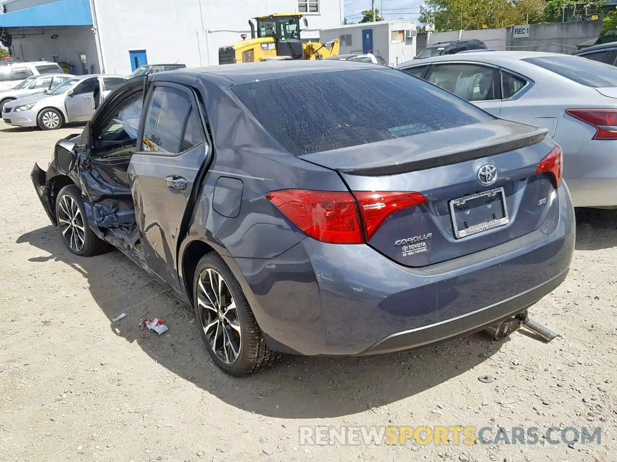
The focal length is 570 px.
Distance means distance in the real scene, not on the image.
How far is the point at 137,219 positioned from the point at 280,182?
70.3 inches

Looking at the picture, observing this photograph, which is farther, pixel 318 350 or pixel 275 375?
pixel 275 375

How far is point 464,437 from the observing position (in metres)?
2.67

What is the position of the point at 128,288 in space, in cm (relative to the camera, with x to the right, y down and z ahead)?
(-147, 47, 464)

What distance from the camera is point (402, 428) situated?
2.76 meters

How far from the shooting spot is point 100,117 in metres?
5.00

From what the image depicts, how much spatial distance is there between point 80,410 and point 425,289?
6.47 feet

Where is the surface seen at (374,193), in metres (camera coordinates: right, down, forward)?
(0.28, -0.16, 2.43)

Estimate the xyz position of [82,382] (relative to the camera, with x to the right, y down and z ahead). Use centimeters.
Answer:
(-133, 89, 333)

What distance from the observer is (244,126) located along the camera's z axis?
296 centimetres

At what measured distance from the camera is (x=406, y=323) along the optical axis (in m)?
2.52

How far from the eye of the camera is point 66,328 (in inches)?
158

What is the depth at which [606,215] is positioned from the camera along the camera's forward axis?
560cm

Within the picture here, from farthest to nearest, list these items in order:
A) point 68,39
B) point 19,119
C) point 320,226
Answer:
1. point 68,39
2. point 19,119
3. point 320,226

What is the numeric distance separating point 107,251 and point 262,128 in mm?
3169

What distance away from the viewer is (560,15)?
36.5 metres

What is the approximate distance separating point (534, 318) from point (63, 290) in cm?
363

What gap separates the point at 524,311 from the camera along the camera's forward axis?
3.28m

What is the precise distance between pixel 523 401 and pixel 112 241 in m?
3.40

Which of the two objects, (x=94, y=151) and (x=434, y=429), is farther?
(x=94, y=151)

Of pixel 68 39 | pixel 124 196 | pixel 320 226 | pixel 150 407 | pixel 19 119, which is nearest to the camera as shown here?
pixel 320 226

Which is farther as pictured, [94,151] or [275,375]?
[94,151]

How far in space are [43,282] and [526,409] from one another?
3.98 meters
